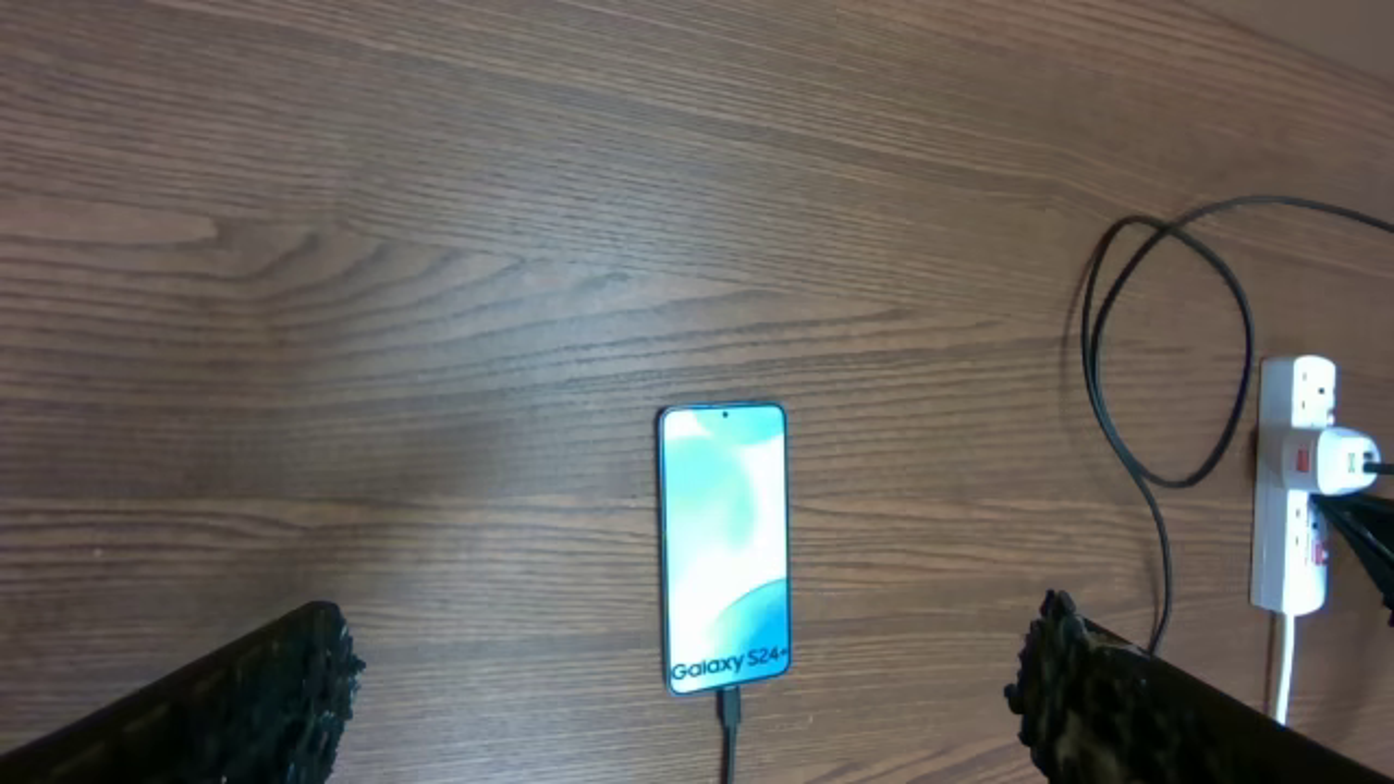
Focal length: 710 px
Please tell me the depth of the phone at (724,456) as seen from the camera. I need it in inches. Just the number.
15
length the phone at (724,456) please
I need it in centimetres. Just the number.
16
